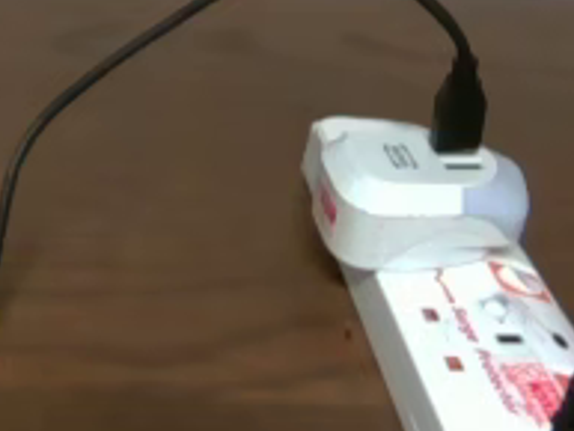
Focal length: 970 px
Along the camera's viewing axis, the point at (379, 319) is 35.2 centimetres out.
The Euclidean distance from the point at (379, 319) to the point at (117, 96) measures 18.7 centimetres.
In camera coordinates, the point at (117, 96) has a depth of 47.0 centimetres.
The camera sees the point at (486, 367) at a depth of 32.4 centimetres.
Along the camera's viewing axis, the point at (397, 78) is 52.3 centimetres out.
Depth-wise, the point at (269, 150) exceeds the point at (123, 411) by 13.9 centimetres.
